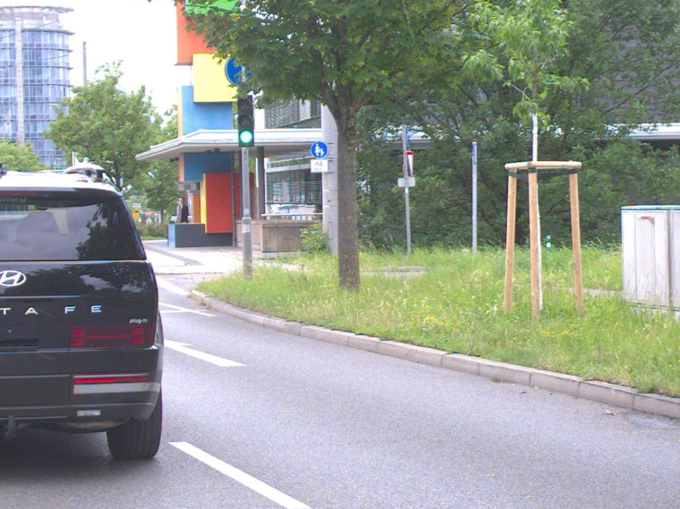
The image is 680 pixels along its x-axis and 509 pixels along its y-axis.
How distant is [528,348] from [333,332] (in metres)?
4.81

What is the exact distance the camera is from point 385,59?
1091 inches

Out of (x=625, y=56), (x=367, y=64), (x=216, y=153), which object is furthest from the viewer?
(x=216, y=153)

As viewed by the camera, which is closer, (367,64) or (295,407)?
(295,407)

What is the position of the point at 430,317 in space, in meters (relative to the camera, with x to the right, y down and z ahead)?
(0.99, 0.69, 21.75)

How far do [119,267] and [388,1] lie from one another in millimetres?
15785

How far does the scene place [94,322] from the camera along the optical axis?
10.4 metres

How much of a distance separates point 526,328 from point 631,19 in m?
31.5

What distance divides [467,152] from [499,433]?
39.2 metres

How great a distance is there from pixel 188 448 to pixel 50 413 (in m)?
2.01

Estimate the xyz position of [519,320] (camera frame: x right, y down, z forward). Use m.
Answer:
(1.72, 0.63, 18.92)

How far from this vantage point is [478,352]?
18.2 m

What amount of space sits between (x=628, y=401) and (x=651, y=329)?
382 centimetres

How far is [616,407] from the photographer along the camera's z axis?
576 inches

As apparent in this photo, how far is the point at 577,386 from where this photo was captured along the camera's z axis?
15583 millimetres

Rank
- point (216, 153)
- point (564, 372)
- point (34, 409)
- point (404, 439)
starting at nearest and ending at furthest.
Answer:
point (34, 409), point (404, 439), point (564, 372), point (216, 153)

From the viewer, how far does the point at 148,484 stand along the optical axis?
10844 mm

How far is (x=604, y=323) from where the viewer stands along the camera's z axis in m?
18.8

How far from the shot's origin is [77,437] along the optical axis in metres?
10.9

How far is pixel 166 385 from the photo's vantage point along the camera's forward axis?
34.7 feet

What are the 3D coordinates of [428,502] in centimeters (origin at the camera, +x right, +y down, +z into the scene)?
(45, 126, 1011)

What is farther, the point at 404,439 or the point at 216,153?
the point at 216,153
